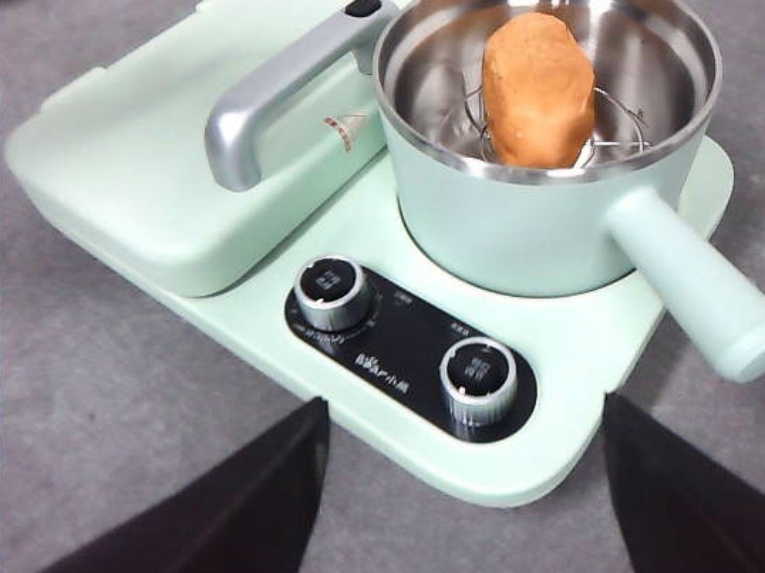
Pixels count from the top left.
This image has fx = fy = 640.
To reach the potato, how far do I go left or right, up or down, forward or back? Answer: 3.4cm to the right / 4.2cm up / 19.5cm forward
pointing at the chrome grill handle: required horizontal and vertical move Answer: 8.6cm to the left / 4.6cm up
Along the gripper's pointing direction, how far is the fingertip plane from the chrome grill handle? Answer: 23.0cm
